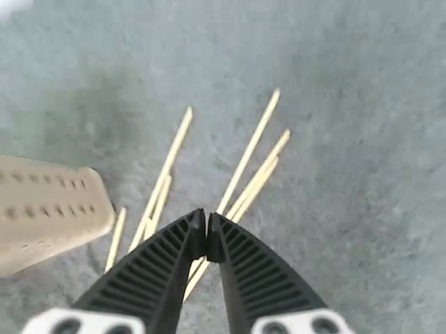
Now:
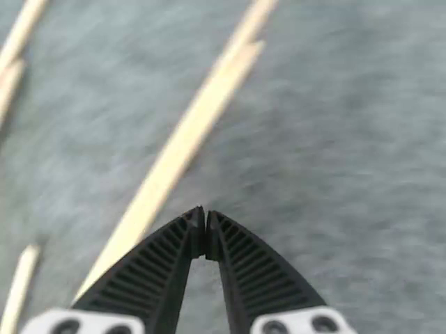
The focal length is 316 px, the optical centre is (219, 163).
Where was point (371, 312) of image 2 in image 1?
[342, 266]
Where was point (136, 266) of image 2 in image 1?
on the gripper
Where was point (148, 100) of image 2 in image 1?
[228, 174]
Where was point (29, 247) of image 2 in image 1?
hidden
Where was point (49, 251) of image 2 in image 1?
hidden
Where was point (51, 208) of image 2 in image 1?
hidden
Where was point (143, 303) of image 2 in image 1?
on the gripper
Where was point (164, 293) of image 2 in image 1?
on the gripper
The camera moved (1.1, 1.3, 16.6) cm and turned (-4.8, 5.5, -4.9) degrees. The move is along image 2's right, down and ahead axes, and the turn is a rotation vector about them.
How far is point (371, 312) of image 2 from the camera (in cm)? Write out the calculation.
In image 1: (342, 266)
Lens distortion: small
With the camera's turn undone = (342, 266) rotated by (4.8, -5.5, 4.9) degrees = (298, 243)
Disparity in x = 298 - 371 = -73 px
Pixels from centre = 298 - 219 = 79 px
Depth = (focal length * move right - pixels from centre * move ahead) / disparity = (316 * 1.1 - 79 * 16.6) / (-73) = (347.6 - 1311.4) / (-73) = -963.8 / (-73) = 13.2 cm
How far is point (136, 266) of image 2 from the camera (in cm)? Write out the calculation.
In image 1: it moves with the camera, so can't triangulate
Depth by eye: about 9.4 cm
